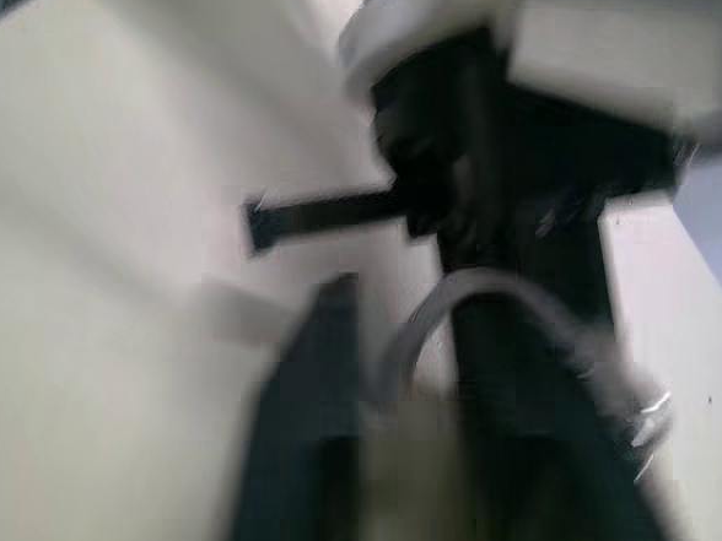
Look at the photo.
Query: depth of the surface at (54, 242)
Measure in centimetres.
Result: Somewhere near 10.6cm.
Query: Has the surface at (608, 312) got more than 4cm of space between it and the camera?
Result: Yes
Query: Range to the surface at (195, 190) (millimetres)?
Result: I'd estimate 132mm.
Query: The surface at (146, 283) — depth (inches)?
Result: Roughly 4.6in from the viewpoint.
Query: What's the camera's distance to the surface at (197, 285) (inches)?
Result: Approximately 4.9in.
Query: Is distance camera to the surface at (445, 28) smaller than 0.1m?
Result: Yes
